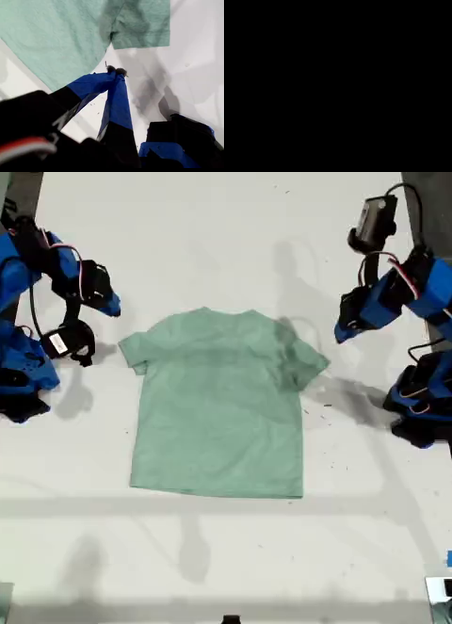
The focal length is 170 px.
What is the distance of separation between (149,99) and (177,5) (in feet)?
0.501

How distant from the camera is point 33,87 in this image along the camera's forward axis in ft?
1.315

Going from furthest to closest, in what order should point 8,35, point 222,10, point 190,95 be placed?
point 8,35 → point 190,95 → point 222,10

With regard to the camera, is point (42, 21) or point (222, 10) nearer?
point (222, 10)

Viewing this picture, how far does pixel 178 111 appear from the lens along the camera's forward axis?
29.2cm

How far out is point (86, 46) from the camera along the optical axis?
12.07 inches

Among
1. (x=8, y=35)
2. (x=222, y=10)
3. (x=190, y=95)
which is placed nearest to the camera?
(x=222, y=10)

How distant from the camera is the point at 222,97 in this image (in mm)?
255

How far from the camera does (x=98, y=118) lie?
0.374m

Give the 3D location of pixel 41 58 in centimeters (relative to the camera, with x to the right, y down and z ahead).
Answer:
(-14.3, -5.4, 35.4)

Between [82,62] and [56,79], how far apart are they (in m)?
0.082

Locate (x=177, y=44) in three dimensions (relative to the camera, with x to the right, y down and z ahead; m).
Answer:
(0.096, -0.057, 0.247)

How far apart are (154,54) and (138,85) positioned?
0.063 meters

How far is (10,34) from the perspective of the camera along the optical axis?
1.162 feet

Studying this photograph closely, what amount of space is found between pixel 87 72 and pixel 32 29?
13.3cm

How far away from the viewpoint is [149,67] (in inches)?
10.98

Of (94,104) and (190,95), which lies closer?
(190,95)

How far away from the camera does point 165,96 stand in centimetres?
29.1

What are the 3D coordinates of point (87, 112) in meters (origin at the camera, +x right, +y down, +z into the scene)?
(-0.053, 0.063, 0.379)

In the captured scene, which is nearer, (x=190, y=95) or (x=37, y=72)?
(x=190, y=95)

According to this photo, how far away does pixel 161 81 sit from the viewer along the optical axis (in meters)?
0.282

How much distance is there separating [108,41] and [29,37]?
0.166m

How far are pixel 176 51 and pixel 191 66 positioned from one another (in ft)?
0.104
